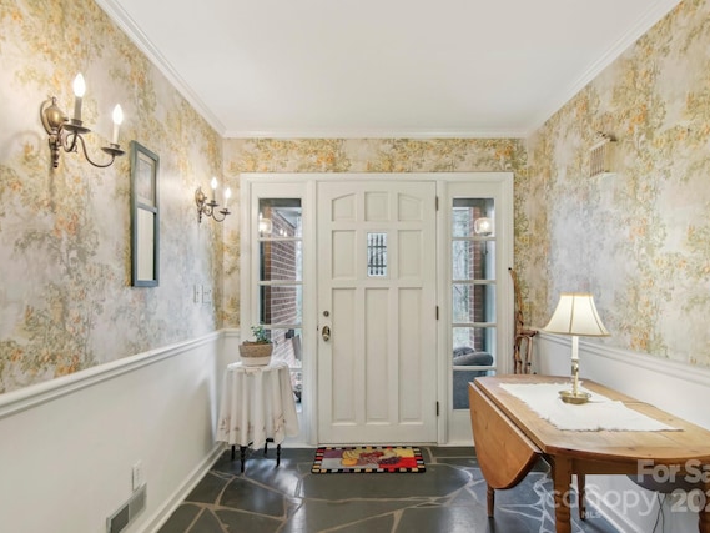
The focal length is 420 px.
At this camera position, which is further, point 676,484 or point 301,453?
point 301,453

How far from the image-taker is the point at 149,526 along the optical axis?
206 centimetres

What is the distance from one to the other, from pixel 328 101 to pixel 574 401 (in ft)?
7.11

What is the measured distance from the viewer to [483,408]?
206 cm

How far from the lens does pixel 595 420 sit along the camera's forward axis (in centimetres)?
155

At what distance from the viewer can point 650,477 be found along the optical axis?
1461 millimetres

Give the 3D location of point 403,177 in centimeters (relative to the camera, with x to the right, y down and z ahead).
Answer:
(37, -67, 320)

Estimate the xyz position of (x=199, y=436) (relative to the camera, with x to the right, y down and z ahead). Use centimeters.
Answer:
(-98, 107, 270)

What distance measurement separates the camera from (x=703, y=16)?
1.56m

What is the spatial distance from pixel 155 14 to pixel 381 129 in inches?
66.4

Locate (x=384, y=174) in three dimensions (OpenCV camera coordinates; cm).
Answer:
(23, -70, 321)

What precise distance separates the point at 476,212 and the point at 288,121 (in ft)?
5.08

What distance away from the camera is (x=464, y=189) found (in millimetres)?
3223

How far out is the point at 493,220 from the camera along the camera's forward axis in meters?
3.22

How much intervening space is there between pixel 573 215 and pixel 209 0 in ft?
7.25

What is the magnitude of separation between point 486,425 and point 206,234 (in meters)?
2.10

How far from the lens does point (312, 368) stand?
318 cm

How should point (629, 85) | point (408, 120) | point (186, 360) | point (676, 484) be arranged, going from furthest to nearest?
point (408, 120) > point (186, 360) > point (629, 85) > point (676, 484)

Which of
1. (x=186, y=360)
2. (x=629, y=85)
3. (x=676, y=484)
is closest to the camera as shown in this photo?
(x=676, y=484)

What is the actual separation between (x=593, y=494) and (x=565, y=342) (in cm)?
83

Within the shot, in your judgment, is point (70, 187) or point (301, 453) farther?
point (301, 453)

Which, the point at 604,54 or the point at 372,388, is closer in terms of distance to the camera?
the point at 604,54

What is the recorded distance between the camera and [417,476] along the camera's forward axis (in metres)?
2.67
